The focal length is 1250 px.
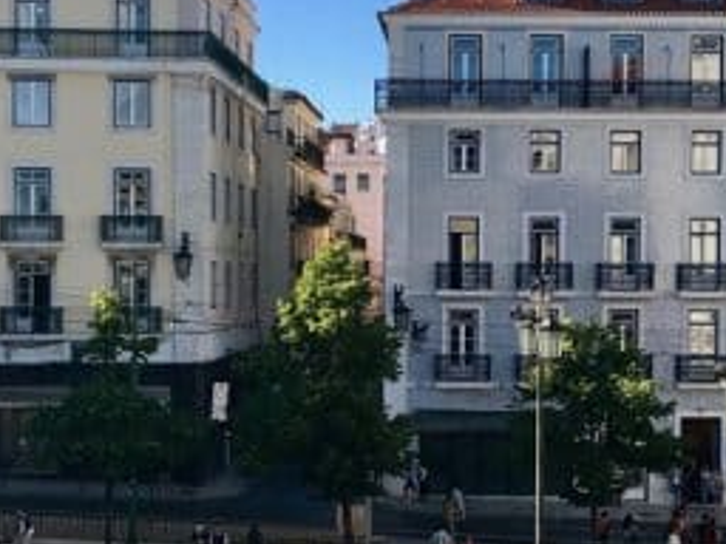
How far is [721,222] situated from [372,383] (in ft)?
48.5

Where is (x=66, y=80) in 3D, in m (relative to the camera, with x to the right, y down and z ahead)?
(-8.88, -5.72, 37.19)

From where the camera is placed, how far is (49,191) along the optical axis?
3722cm

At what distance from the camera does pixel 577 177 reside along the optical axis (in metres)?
37.7

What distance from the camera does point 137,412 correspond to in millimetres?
27900

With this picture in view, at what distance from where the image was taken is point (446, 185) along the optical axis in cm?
3766

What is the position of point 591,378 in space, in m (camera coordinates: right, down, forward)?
(4.94, 2.32, 27.46)

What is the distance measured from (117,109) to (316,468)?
15230mm

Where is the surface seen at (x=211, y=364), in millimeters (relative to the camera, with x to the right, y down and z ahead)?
(-4814, 2923, 39319)

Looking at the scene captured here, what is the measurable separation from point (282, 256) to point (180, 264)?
14.5 m

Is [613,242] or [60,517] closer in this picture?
[60,517]

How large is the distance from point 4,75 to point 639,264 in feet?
64.7

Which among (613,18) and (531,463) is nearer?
(531,463)

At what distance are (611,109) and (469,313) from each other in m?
7.31

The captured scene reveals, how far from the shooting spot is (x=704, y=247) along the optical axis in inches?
1486

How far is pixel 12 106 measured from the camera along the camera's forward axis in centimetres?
3705

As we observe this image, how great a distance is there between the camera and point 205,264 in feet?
126

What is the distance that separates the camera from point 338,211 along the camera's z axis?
2900 inches

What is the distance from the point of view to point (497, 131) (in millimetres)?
37697

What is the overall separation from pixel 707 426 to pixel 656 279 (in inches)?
185

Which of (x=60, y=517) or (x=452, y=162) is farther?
(x=452, y=162)
